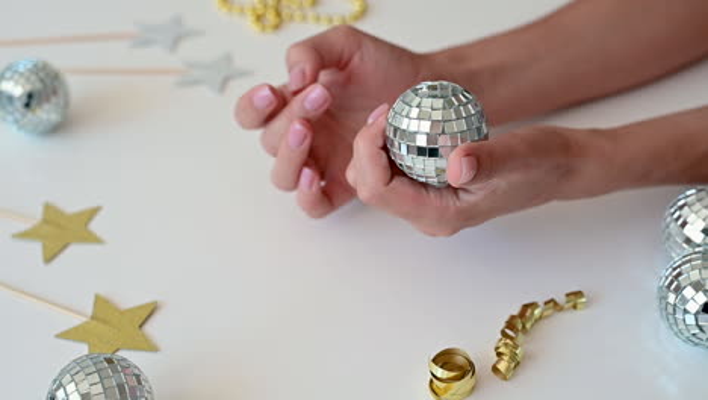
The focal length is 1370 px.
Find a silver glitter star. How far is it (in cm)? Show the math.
Pixel: (212, 73)
Opposite edges: (177, 81), (250, 71)
Size in pixels = √((250 - 177)² + (81 - 71)²) = 74 px
Physical size ≈ 4.9 cm
Distance from the camera = focal length × physical size / size in pixels = 1370 × 4.9 / 74 = 90.7 cm
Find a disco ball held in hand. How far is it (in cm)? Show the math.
Pixel: (433, 129)
Opposite edges: (400, 167), (465, 90)
Size in pixels = √((465 - 400)² + (167 - 90)²) = 101 px
Physical size ≈ 4.8 cm
Distance from the camera = focal length × physical size / size in pixels = 1370 × 4.8 / 101 = 65.1 cm
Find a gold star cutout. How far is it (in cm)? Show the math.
Pixel: (114, 328)
Opposite edges: (56, 335), (141, 326)
Size in pixels = √((141 - 56)² + (335 - 326)²) = 85 px
Physical size ≈ 4.4 cm
Distance from the camera = focal length × physical size / size in pixels = 1370 × 4.4 / 85 = 70.9 cm
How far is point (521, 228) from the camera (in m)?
0.75
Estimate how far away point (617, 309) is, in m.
0.69
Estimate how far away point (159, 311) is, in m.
0.71
